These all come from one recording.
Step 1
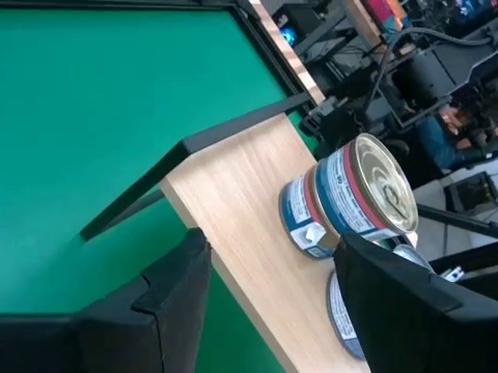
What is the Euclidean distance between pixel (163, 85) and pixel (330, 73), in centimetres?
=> 250.0
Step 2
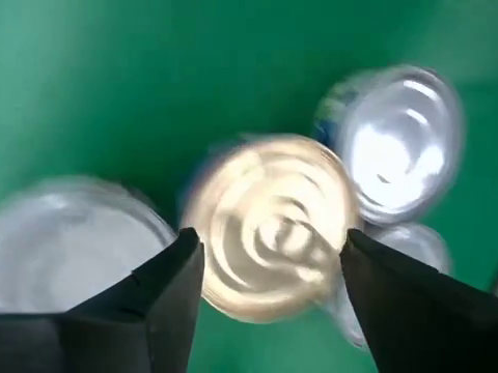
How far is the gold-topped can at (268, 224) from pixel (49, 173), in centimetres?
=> 10.5
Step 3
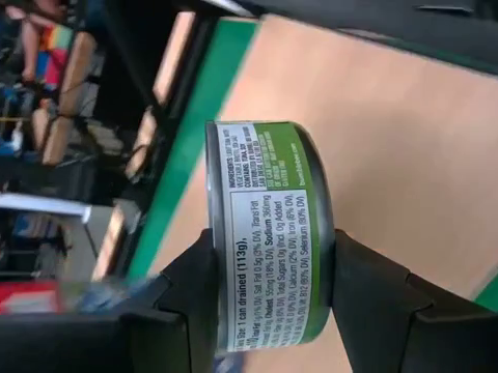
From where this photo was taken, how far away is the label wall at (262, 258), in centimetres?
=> 9.0
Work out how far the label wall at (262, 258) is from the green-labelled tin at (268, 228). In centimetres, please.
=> 0.8
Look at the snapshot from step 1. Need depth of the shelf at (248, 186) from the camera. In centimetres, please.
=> 28.8
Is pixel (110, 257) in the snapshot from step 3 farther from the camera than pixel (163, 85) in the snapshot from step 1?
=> yes
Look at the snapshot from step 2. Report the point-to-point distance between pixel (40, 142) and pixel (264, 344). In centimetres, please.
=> 16.4
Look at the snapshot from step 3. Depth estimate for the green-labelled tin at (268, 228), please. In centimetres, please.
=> 9.1
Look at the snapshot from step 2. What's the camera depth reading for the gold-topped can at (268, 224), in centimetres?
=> 12.9
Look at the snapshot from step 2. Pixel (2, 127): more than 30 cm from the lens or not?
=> no
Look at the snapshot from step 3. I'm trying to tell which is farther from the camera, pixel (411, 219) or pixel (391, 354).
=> pixel (411, 219)
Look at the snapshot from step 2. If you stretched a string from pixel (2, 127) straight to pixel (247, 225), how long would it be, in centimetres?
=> 11.5
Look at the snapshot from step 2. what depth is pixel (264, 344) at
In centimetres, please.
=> 20.1
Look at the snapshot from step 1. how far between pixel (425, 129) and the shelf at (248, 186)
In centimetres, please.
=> 204.0
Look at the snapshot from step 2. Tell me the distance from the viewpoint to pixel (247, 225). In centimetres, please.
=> 12.6
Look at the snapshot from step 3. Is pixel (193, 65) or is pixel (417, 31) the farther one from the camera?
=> pixel (193, 65)
